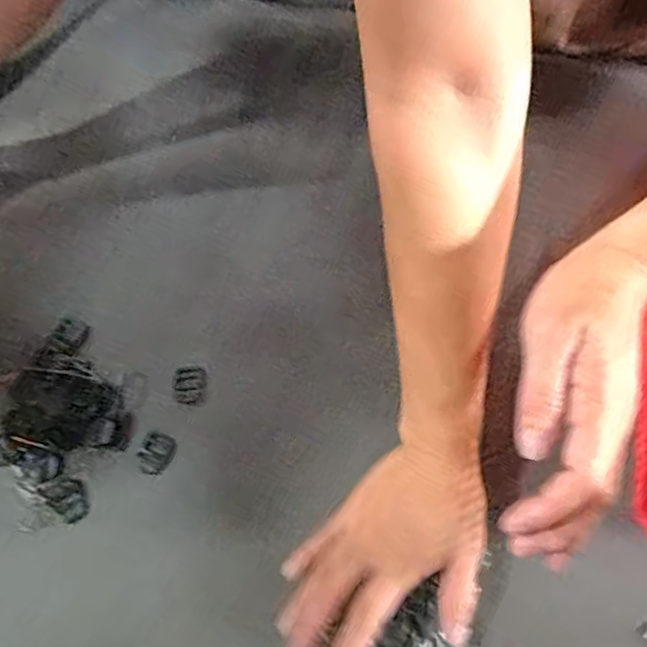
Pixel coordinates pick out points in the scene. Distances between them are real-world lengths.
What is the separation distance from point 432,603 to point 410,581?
4.0 centimetres

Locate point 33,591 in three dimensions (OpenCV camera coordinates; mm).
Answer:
(-190, 179, 417)

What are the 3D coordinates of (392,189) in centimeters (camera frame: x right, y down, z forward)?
(3.6, -6.9, 31.4)

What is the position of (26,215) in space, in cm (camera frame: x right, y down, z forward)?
(-24.4, -8.8, 53.8)

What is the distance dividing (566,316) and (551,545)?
0.103 m

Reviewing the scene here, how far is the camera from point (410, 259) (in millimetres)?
325

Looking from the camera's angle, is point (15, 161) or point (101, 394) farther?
point (15, 161)

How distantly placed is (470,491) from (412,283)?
0.139 meters

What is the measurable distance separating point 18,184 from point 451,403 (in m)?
0.416

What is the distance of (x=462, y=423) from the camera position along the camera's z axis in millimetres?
359

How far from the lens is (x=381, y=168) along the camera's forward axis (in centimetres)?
31.4

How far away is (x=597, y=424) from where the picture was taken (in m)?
0.252

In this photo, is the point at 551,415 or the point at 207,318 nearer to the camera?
the point at 551,415

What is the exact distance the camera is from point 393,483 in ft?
1.234

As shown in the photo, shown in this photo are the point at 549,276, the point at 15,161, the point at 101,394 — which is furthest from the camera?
the point at 15,161

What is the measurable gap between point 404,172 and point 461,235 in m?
0.043

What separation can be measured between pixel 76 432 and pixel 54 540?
0.075m

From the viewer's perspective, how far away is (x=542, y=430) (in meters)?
0.259

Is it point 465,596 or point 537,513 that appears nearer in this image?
point 537,513

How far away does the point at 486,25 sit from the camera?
0.265m

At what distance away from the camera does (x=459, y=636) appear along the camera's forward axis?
354mm

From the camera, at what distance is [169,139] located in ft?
1.821

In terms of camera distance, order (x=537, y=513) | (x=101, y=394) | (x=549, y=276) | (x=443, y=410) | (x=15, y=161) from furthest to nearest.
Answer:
(x=15, y=161)
(x=101, y=394)
(x=443, y=410)
(x=549, y=276)
(x=537, y=513)
